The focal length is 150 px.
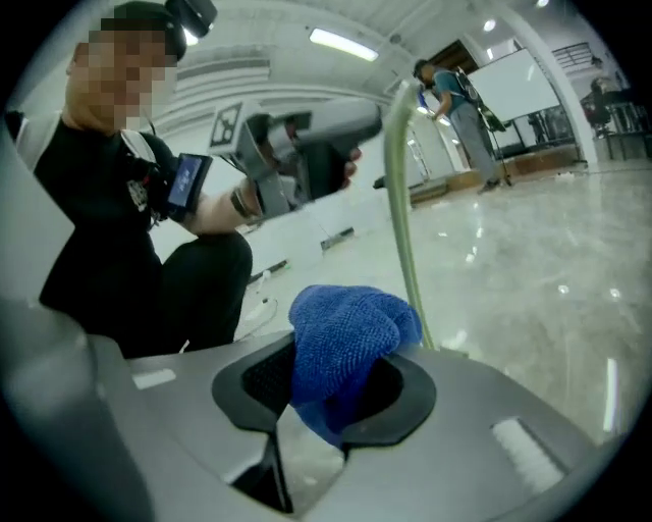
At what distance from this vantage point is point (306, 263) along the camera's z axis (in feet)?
4.486

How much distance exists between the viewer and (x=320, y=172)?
168mm

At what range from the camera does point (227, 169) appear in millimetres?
1982

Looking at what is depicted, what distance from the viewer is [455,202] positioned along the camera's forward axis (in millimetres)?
1383

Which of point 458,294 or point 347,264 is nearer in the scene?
point 458,294

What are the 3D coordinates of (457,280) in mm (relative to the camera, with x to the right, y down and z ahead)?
(413, 85, 397)

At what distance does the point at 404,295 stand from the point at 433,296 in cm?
9.6

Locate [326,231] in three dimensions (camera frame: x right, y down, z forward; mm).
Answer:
(-6, -326, 2237)

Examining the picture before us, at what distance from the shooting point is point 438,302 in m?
0.367

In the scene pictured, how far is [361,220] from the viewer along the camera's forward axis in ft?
6.064

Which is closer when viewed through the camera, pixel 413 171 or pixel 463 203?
pixel 463 203

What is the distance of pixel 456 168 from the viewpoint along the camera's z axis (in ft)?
10.116

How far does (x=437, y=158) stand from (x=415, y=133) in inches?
39.48

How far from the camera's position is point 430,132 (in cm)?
310.0

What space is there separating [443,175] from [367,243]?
4109 mm

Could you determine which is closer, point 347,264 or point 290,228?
point 347,264

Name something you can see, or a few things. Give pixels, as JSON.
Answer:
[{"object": "green handle", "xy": [406, 236]}, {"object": "cloth", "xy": [342, 342]}]

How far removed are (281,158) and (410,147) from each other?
5.054 metres
